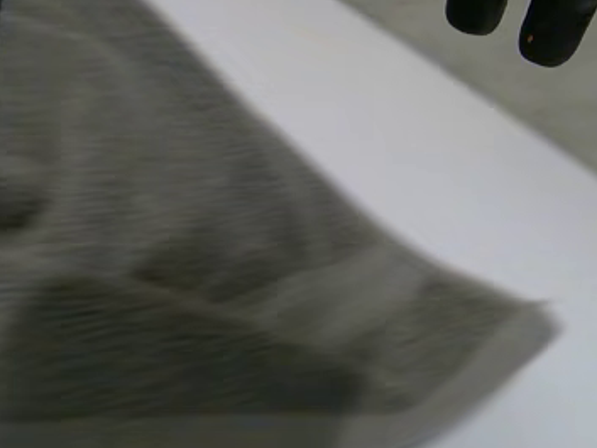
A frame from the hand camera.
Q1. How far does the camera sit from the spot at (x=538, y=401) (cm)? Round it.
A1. 35 cm

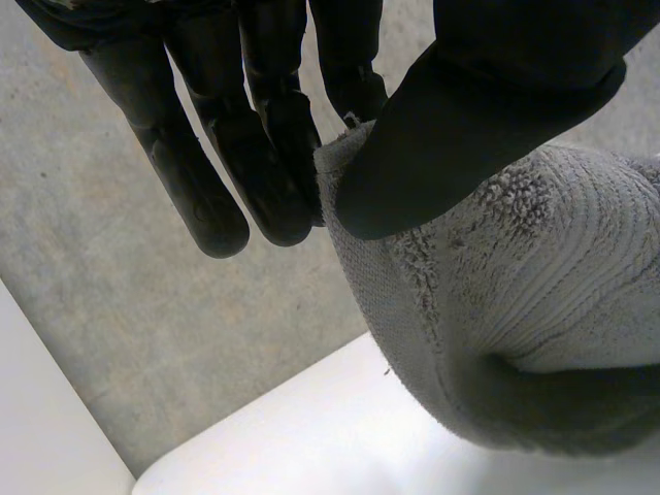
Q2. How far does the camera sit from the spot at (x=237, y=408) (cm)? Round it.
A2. 68 cm

